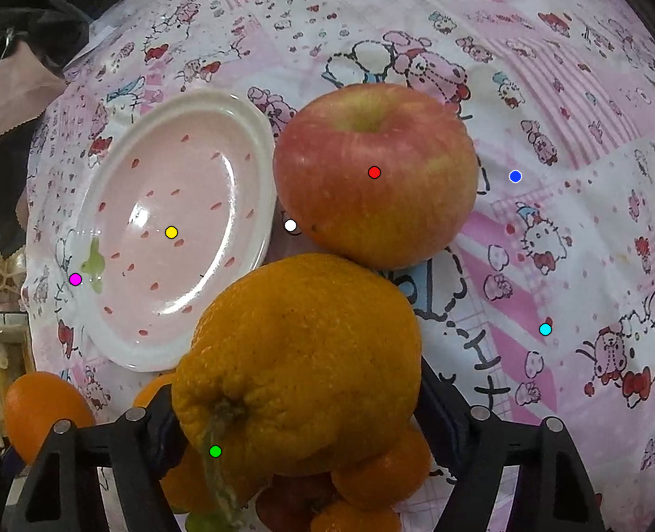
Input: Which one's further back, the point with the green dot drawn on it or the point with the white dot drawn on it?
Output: The point with the white dot drawn on it.
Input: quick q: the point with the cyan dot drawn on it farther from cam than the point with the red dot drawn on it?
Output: Yes.
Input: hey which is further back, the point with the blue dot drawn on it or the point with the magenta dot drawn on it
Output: The point with the magenta dot drawn on it.
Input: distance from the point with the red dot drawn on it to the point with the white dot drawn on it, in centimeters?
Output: 7.6 centimetres.
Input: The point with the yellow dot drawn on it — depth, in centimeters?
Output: 17.9 centimetres.
